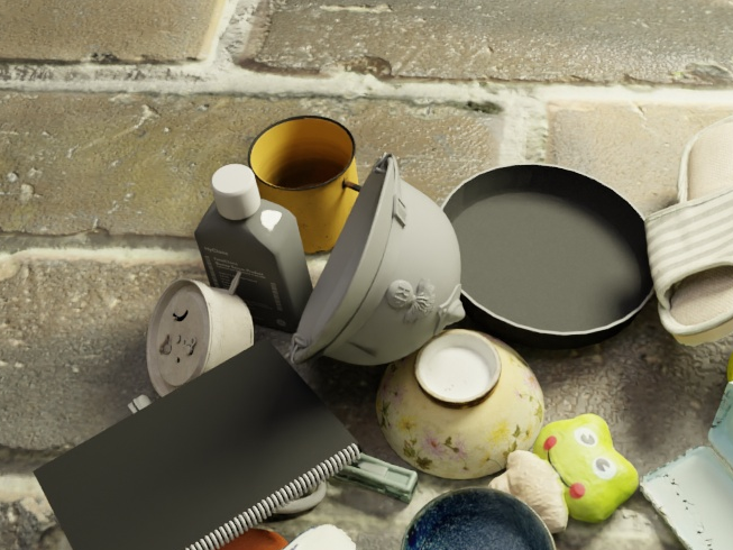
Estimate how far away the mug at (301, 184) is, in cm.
98.8
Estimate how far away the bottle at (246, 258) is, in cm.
89.7
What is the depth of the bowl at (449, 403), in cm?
86.3
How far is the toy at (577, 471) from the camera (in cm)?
81.6
